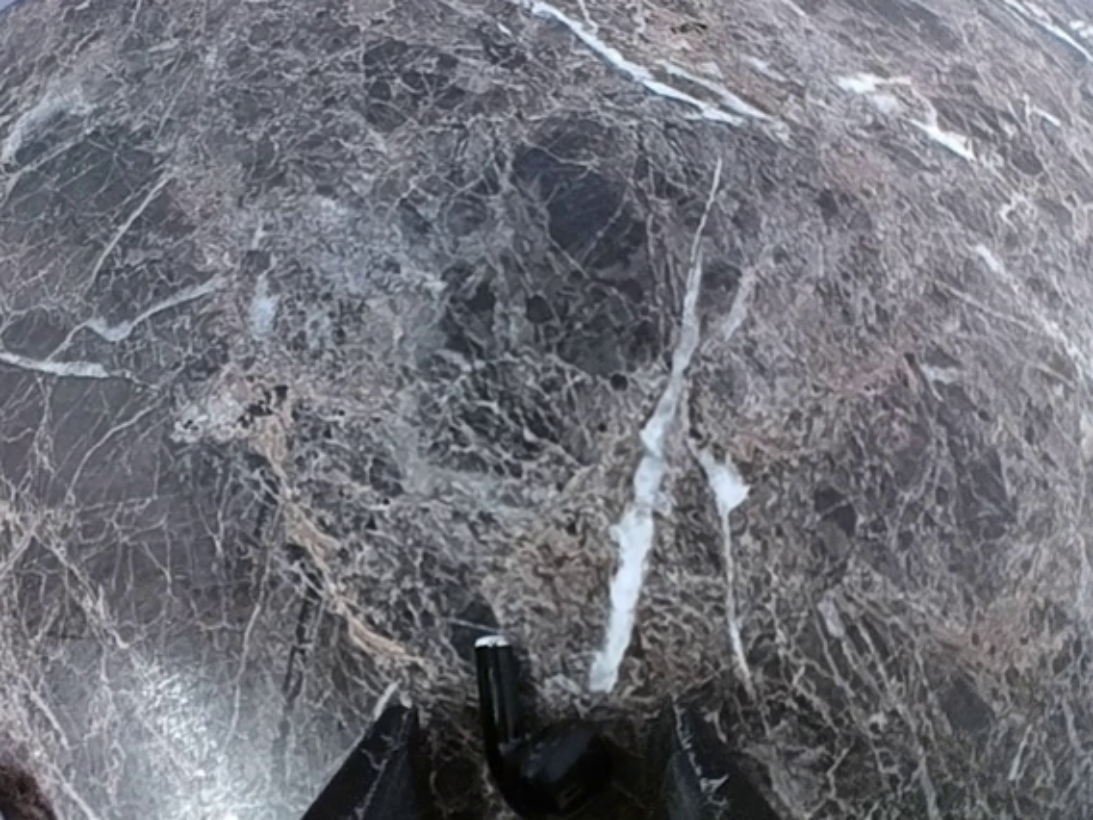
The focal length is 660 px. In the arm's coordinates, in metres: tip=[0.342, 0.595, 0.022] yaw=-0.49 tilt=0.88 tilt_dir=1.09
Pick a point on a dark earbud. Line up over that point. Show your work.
Dark earbud: at (551, 770)
Where the gripper would land: (538, 735)
Gap right in the picture ≈ 0.002 m
Gap up in the picture ≈ -0.006 m
Picture right, in the arm's axes = (cos(yaw), sin(yaw)) = (cos(-0.49), sin(-0.49)) = (0.882, -0.471)
Picture up, in the arm's axes = (-sin(yaw), cos(yaw)) = (0.471, 0.882)
Move = gap right * picture right + gap up * picture up = 0.002 * (0.882, -0.471) + (-0.006) * (0.471, 0.882) = (-0.001, -0.006) m
Goal = tip + move = (0.342, 0.595) + (-0.001, -0.006) = (0.341, 0.589) m
Distance to move = sqrt((-0.001)^2 + (-0.006)^2) = 0.006 m
Lined up already (within 0.02 m)? 0.006 < 0.02, so yes
